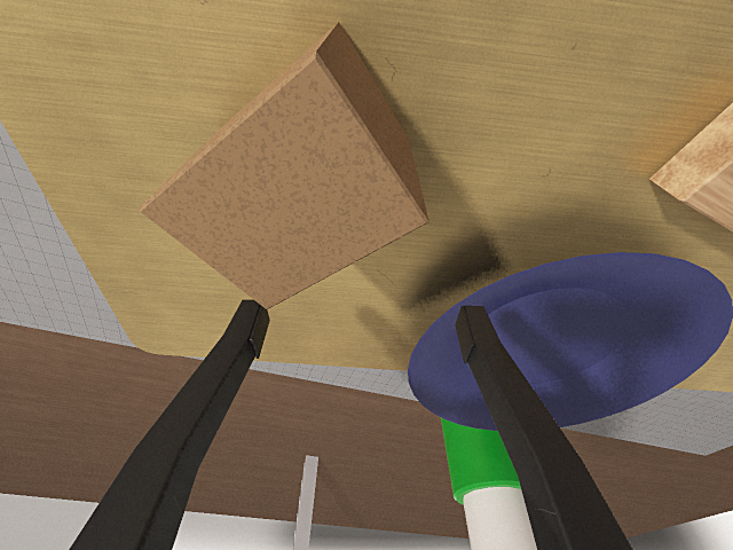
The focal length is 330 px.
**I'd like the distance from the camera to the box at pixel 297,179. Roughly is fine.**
79mm.

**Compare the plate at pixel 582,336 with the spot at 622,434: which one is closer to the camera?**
The plate at pixel 582,336.

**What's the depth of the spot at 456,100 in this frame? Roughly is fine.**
124mm.

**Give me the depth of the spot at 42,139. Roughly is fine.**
135mm.

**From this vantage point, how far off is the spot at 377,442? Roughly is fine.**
2290mm.

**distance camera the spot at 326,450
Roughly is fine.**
2388mm.

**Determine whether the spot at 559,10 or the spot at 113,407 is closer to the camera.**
The spot at 559,10.

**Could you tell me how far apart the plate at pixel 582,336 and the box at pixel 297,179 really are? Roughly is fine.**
209mm.

